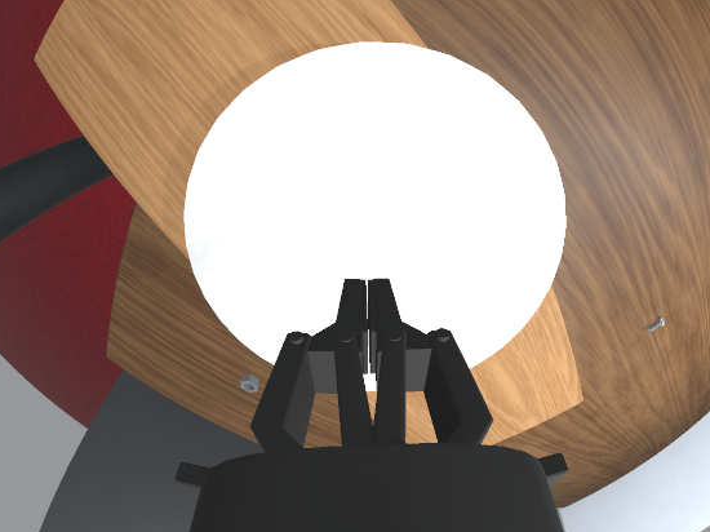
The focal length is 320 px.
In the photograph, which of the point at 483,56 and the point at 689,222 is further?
the point at 689,222

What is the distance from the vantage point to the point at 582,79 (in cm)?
12.9

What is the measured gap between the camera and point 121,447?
0.355 m

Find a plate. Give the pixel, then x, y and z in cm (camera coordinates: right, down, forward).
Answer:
[375, 199], at (1.1, -3.7, 17.4)

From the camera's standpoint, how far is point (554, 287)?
0.668 ft

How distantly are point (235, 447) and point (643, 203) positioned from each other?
2.222 feet

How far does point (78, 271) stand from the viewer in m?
1.305

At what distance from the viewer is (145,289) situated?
0.222 m

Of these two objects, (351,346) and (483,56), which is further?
(483,56)

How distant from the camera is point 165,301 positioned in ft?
0.745

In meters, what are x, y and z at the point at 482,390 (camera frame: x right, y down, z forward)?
(0.120, 0.117, 0.266)

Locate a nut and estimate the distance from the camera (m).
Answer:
[252,385], 0.270 m

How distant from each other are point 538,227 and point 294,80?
15.8cm

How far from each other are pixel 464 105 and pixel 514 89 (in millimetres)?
38

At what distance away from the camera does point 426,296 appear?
0.206 meters

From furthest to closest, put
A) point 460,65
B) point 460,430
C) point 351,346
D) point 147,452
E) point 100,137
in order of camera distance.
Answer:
1. point 147,452
2. point 100,137
3. point 460,65
4. point 351,346
5. point 460,430

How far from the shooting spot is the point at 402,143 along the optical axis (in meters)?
0.157

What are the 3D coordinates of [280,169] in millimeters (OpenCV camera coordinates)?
(-41, -53, 165)

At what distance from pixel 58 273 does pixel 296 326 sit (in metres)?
2.075
